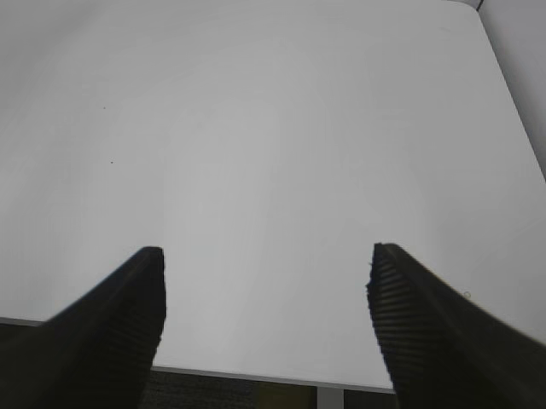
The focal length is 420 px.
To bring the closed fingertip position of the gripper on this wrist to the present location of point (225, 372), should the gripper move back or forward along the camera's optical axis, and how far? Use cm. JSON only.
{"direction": "forward", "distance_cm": 20.3}

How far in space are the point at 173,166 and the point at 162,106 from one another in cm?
9.2

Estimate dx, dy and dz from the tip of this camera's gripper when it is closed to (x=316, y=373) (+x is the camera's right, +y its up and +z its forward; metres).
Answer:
(0.033, -0.118, 0.206)

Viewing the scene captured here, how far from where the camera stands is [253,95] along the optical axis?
51.1 cm

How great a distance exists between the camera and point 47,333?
77mm

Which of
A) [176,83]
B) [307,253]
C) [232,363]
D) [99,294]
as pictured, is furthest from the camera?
[176,83]

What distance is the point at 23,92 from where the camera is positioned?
19.12 inches

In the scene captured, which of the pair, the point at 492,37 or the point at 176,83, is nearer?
the point at 176,83

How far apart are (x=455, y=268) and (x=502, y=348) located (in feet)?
1.144

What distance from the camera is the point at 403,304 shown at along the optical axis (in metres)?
0.097

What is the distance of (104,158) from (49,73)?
15.9cm

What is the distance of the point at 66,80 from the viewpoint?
0.503 metres

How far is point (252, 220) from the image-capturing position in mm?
405

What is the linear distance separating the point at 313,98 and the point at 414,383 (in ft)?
1.478

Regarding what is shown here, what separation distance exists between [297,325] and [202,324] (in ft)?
0.255

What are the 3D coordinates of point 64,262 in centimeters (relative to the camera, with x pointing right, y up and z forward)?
(-18.2, -6.4, 36.5)

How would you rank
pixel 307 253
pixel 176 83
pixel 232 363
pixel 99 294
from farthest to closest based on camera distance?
pixel 176 83, pixel 307 253, pixel 232 363, pixel 99 294

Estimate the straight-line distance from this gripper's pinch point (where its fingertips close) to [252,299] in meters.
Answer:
0.248

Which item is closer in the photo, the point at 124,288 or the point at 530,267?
the point at 124,288

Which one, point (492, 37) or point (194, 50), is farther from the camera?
point (492, 37)

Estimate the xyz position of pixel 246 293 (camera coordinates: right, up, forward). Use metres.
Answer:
(-0.025, -0.090, 0.361)

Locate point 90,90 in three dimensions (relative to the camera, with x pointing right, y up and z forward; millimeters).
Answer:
(-218, 116, 496)

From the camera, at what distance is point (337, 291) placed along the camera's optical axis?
1.208ft

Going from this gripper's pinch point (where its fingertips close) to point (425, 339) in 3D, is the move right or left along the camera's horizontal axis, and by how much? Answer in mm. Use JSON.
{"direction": "right", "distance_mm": 32}

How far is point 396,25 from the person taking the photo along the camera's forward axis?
0.619 m

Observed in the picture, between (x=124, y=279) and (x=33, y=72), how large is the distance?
0.509m

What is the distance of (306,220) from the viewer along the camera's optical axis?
0.410 m
